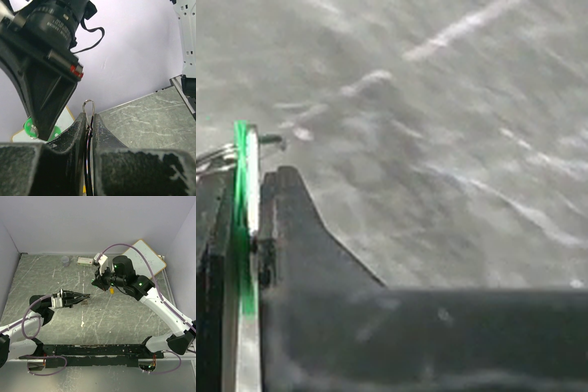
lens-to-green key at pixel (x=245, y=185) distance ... 5 in.
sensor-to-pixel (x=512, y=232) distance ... 19 in.
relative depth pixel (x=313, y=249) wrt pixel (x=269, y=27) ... -15 in.
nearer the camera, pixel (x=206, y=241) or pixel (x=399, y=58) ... Pixel (x=206, y=241).
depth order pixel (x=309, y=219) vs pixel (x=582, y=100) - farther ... Pixel (x=582, y=100).
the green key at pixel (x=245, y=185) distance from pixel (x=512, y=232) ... 14 in.
